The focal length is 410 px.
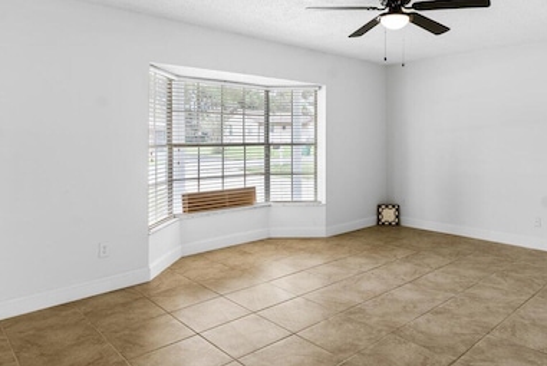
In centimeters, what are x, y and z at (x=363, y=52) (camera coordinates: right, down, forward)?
(130, -188, 566)

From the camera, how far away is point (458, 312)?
342 cm

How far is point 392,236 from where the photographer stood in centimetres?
605

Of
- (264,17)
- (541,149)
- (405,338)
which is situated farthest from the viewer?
(541,149)

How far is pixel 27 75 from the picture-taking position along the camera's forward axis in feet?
12.0

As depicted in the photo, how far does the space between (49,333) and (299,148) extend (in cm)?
376

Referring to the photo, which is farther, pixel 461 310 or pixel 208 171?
pixel 208 171

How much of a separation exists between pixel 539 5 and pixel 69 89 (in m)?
4.38

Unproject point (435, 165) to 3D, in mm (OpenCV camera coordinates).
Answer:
(2515, -270, 6163)

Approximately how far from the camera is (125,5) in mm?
3924

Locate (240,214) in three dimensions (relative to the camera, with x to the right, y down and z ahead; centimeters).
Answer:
(-42, 40, 583)

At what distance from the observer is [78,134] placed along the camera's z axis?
3956mm

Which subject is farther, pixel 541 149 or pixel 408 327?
pixel 541 149

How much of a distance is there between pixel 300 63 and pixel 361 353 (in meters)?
3.89

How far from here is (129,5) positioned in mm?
3917

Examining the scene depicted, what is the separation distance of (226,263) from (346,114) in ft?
9.24

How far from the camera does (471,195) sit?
5762mm

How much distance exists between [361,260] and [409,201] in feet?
7.01

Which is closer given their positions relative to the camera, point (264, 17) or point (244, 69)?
point (264, 17)

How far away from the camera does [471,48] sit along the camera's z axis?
5.32 m

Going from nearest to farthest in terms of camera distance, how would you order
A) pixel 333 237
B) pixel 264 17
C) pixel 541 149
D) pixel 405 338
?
pixel 405 338
pixel 264 17
pixel 541 149
pixel 333 237

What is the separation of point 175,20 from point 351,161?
3258mm

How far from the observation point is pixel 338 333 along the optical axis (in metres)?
3.16
